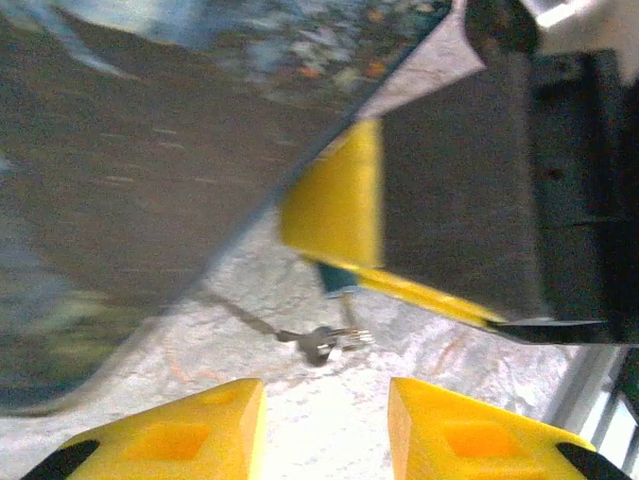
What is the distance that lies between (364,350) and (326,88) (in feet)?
0.406

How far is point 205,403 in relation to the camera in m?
0.077

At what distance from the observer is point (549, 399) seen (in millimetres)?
230

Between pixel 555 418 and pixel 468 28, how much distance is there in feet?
0.731

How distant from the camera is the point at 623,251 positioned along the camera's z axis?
0.220 feet

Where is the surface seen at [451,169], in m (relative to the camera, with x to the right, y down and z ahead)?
(0.022, -0.012, 0.071)

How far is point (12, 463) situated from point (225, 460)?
0.266ft

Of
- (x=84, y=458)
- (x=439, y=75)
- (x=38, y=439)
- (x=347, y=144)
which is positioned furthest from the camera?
(x=439, y=75)

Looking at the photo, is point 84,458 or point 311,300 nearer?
point 84,458

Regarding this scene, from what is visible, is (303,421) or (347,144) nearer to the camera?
(347,144)

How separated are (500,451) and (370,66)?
7.0 centimetres

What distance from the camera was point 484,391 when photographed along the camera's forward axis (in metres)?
0.203

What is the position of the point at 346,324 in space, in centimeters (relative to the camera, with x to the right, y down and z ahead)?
(1.1, 3.5, 17.1)

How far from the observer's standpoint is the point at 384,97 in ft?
0.739

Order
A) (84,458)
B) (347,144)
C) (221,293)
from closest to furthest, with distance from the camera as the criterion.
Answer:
1. (84,458)
2. (347,144)
3. (221,293)

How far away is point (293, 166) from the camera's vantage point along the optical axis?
0.071m

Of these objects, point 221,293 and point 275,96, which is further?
point 221,293

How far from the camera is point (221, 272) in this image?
0.489 feet

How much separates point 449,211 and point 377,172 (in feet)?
0.050

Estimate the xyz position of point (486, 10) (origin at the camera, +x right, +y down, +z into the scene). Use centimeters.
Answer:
(3.4, -4.6, 8.4)

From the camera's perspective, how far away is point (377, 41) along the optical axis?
0.075 m

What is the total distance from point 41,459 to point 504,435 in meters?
0.114

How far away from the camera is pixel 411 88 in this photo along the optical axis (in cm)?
24.0
